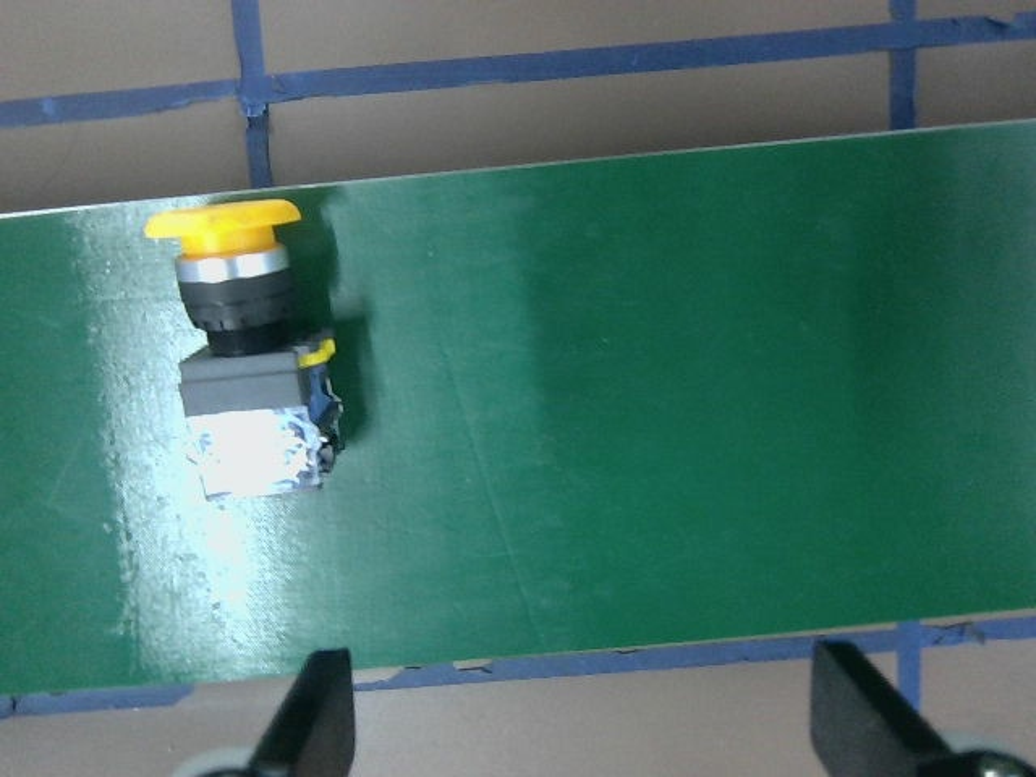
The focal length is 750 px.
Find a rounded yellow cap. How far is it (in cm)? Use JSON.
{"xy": [232, 227], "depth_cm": 20.4}
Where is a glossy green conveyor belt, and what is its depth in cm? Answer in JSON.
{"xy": [700, 395], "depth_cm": 22.6}
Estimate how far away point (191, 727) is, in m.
0.32
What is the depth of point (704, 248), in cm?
22.0
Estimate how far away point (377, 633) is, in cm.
23.5
